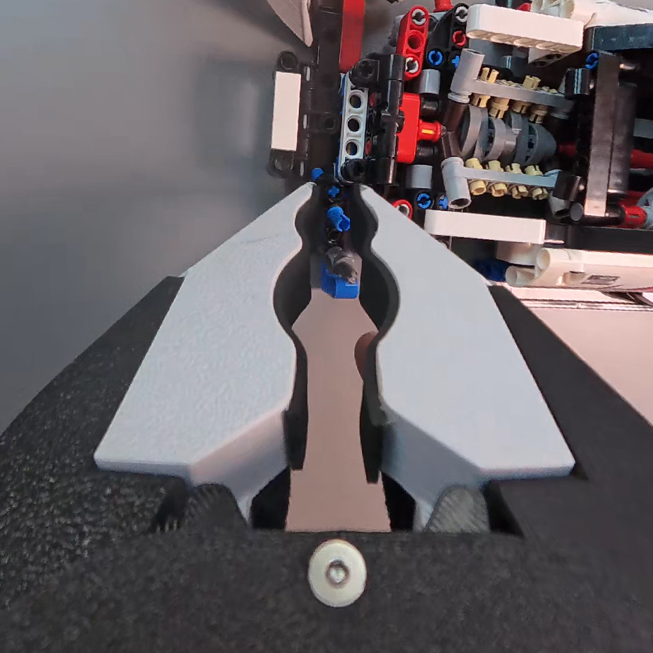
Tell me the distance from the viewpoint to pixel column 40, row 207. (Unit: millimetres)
157 mm.
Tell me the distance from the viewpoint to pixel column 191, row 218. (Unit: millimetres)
169 mm.
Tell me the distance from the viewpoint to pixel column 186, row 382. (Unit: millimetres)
78 mm.
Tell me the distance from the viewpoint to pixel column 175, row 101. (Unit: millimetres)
157 mm.
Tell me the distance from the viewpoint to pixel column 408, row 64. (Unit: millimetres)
146 mm.
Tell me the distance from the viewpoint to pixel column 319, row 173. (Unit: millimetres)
159 mm.
